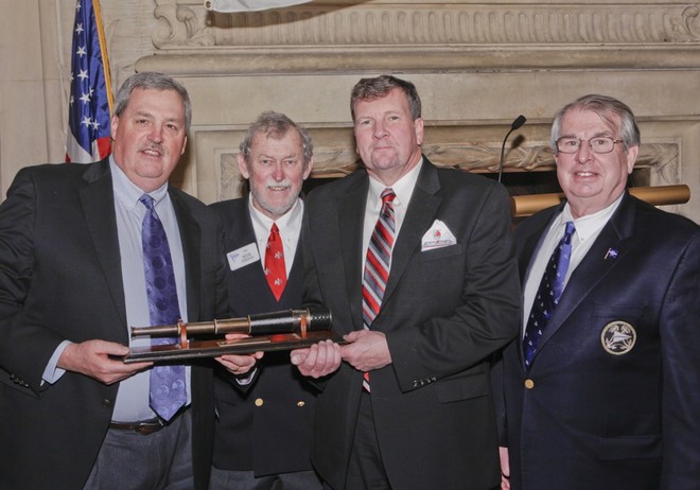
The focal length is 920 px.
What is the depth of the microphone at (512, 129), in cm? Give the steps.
Opposite edges: (524, 115), (497, 181)
True span across the view ≈ 33.3 cm
Span in the image = √((524 - 497)² + (181 - 115)²) = 71 px
Distance from the camera = focal length × true span / span in the image = 920 × 33.3 / 71 = 431.5 cm
